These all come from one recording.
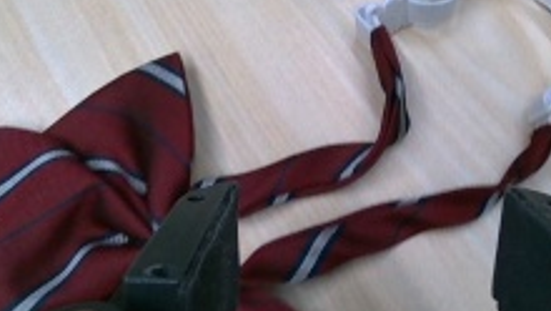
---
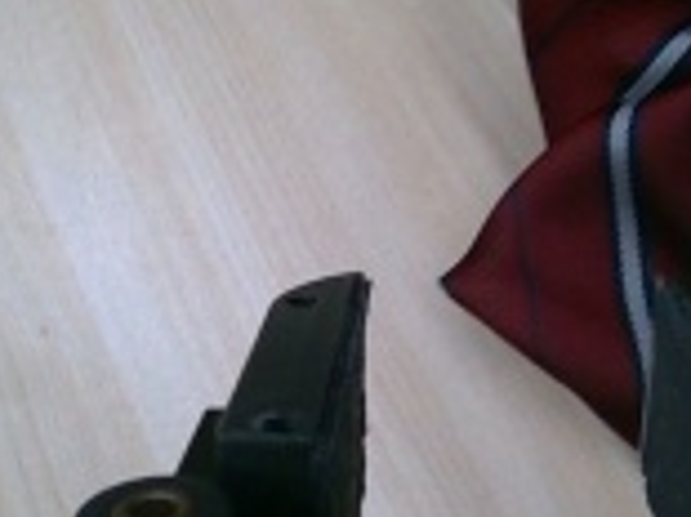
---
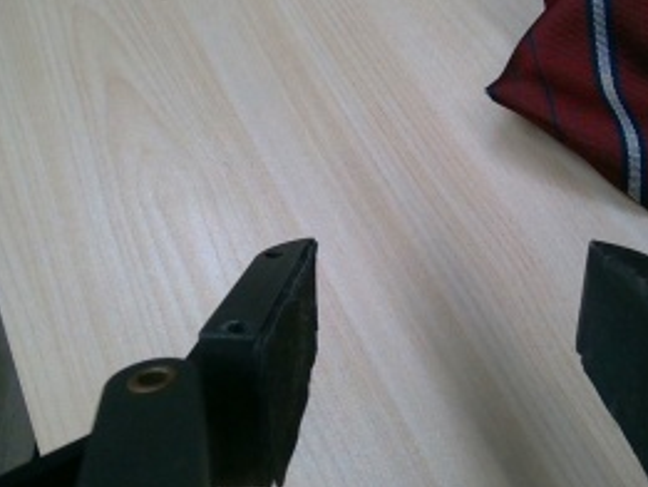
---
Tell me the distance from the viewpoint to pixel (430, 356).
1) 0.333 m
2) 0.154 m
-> 2) 0.154 m
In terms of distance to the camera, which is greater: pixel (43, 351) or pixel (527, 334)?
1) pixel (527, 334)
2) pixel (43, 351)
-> 2) pixel (43, 351)
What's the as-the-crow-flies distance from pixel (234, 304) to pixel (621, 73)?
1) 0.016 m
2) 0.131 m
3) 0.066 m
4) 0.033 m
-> 2) 0.131 m
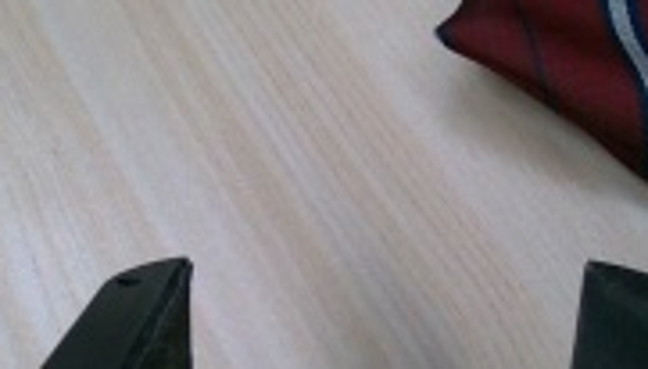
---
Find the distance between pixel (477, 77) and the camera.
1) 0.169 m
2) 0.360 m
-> 1) 0.169 m
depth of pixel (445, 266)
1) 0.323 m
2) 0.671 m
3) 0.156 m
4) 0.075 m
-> 3) 0.156 m
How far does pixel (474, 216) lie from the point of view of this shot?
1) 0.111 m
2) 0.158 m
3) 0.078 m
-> 2) 0.158 m
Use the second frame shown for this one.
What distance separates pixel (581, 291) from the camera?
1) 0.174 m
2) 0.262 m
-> 1) 0.174 m
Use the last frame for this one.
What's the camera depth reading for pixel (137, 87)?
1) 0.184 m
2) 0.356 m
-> 1) 0.184 m
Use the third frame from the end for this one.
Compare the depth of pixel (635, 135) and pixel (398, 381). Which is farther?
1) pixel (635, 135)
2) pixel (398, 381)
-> 2) pixel (398, 381)
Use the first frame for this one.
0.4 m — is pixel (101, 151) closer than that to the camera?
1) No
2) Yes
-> 2) Yes
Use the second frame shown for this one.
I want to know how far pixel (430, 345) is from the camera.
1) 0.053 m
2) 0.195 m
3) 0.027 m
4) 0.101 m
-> 2) 0.195 m
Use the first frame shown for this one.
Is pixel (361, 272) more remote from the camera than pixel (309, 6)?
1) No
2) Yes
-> 1) No
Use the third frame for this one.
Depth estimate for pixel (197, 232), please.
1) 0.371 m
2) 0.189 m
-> 2) 0.189 m
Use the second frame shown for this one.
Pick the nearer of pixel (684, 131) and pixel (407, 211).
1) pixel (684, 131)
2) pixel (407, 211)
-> 1) pixel (684, 131)
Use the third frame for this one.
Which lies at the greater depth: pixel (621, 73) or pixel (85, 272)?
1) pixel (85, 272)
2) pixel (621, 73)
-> 1) pixel (85, 272)
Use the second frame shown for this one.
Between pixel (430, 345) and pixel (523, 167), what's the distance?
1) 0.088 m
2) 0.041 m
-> 2) 0.041 m
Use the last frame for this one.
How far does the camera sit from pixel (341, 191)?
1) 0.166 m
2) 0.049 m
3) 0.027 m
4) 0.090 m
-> 1) 0.166 m
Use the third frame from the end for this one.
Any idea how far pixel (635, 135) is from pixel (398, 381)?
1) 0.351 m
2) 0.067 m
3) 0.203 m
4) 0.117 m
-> 2) 0.067 m
